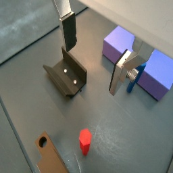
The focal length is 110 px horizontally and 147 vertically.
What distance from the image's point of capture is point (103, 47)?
396mm

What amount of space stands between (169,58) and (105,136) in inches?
10.98

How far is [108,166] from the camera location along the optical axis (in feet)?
0.84

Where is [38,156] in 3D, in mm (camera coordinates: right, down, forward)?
(-116, 133, 264)

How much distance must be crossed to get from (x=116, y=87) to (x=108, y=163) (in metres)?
0.20

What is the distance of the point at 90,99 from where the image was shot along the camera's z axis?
13.14 inches

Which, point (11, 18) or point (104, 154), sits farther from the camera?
point (11, 18)

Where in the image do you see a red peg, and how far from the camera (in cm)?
(84, 140), 18.4 cm

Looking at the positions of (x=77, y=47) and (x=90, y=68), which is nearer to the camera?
(x=90, y=68)

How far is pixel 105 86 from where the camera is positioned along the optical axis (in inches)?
13.94

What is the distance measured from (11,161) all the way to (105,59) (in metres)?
0.36

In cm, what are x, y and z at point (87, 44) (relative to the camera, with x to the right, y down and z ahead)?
(1.2, -13.4, 44.5)

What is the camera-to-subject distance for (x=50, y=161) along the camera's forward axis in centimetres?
17.0

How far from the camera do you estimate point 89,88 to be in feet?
1.16

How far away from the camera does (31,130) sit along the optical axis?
0.959ft

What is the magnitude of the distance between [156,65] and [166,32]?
323mm

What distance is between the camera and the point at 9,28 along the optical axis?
403 millimetres

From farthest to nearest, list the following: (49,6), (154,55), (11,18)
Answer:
(49,6), (11,18), (154,55)

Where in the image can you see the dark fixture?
(66,76)
